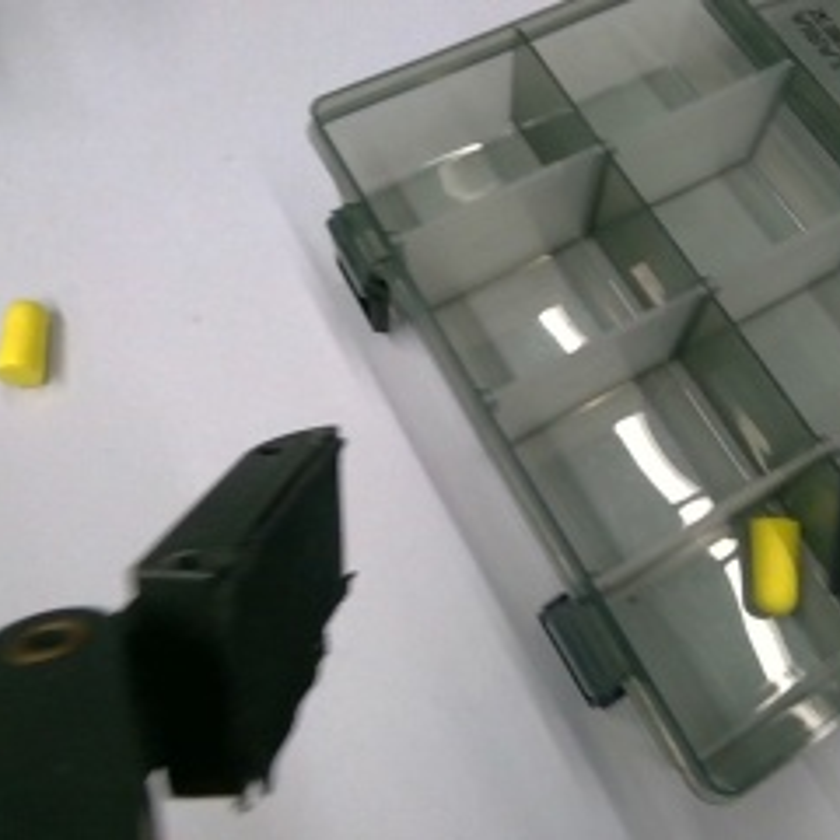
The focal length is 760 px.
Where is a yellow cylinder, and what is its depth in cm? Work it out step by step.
Location: (22, 351)
Opposite edges: (21, 302), (21, 386)
Span in pixels = 386 - 302 = 84 px
Actual span ≈ 2.5 cm
Depth = focal length × actual span / span in pixels = 760 × 2.5 / 84 = 22.6 cm
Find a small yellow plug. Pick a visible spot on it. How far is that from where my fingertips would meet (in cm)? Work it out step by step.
Where the fingertips would meet: pixel (573, 464), depth ≈ 11.2 cm
Small yellow plug: pixel (775, 530), depth ≈ 19.5 cm
Forward = object depth - fingertip depth = 19.5 - 11.2 = 8.3 cm
Right of the fingertips ≈ 5.8 cm
Down from the fingertips ≈ 2.2 cm
Total distance = √(forward² + right² + down²) = √(8.3² + 5.8² + 2.2²) = 10.4 cm
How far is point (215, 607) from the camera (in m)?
0.065
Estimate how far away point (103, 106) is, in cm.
25.7
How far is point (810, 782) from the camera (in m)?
0.188
